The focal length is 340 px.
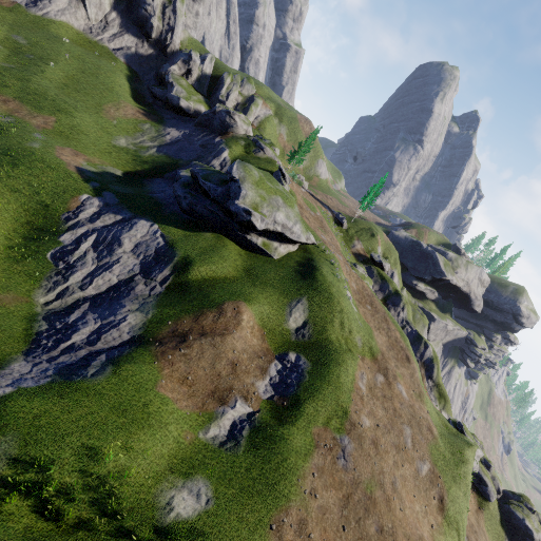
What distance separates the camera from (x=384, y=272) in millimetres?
55364

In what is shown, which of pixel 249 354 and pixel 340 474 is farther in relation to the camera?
pixel 249 354

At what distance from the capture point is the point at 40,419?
1609 cm

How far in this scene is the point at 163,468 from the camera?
1680cm

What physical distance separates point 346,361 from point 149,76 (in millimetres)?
60937

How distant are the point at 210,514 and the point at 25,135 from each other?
40719mm

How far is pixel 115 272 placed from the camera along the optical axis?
99.2 feet

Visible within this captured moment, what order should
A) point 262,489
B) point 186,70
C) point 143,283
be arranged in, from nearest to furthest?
point 262,489 → point 143,283 → point 186,70

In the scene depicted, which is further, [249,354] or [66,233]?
[66,233]

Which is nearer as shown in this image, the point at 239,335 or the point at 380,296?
the point at 239,335

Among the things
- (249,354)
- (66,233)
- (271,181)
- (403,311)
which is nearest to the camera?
(249,354)

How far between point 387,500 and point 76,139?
4920cm

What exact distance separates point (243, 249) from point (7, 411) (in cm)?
2454

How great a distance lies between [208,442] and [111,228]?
74.0ft

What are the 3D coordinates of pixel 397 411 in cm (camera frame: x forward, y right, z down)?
(2822, 1114, 1242)

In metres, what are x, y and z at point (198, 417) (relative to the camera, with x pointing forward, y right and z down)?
(20.54, -4.37, 9.09)

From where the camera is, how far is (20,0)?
55622mm

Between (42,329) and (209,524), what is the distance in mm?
17507

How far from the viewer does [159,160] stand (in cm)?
4868

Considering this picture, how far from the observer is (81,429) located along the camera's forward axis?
16.3m

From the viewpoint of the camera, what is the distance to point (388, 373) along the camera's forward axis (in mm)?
32171

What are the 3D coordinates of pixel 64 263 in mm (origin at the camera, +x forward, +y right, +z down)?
(30047, -17487, -517)

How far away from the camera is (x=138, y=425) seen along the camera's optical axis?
1768 centimetres
